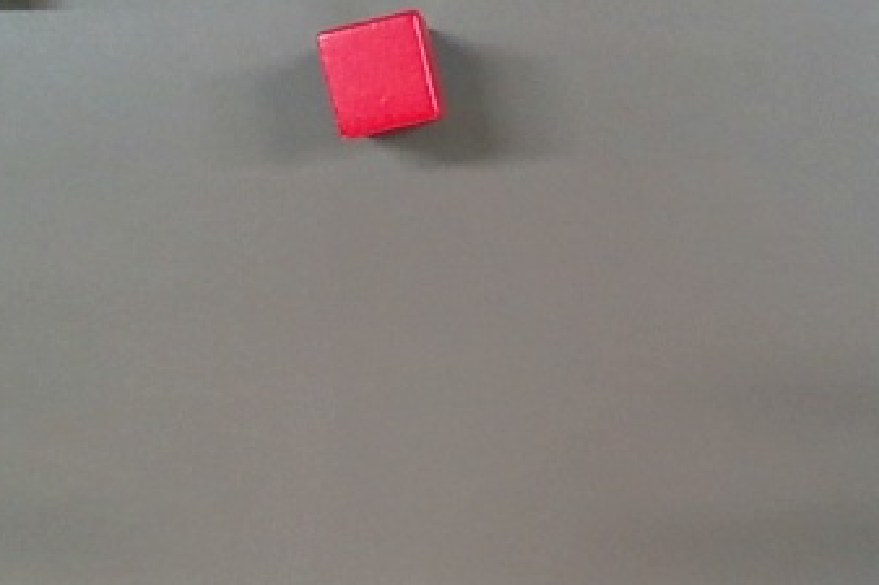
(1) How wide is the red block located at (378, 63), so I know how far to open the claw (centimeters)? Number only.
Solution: 5.3
